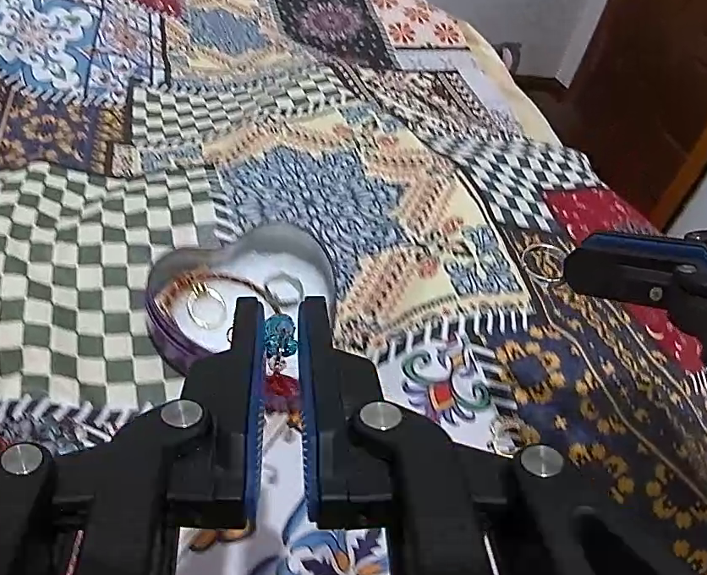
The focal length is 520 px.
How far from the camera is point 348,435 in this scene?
8.1cm

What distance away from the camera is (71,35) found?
16.35 inches

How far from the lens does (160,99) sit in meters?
0.449

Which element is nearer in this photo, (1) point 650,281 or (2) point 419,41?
(1) point 650,281

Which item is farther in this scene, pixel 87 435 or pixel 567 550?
pixel 87 435

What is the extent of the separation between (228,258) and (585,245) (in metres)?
0.182

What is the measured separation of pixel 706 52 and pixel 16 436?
82.84 inches

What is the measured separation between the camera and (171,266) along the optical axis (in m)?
0.257

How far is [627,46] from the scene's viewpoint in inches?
69.56

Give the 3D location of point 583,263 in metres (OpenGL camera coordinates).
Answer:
(0.084, 0.006, -0.178)

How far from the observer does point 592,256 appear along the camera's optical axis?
6.90 inches

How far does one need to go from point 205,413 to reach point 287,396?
0.566 feet

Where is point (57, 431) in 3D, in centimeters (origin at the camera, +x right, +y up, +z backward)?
(-12.9, -7.2, -20.2)

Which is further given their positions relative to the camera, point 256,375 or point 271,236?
point 271,236

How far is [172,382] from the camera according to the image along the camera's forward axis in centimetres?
24.8

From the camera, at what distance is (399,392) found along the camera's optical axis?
24.3 cm

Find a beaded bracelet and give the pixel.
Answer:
[282, 335]

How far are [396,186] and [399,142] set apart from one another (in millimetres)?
50
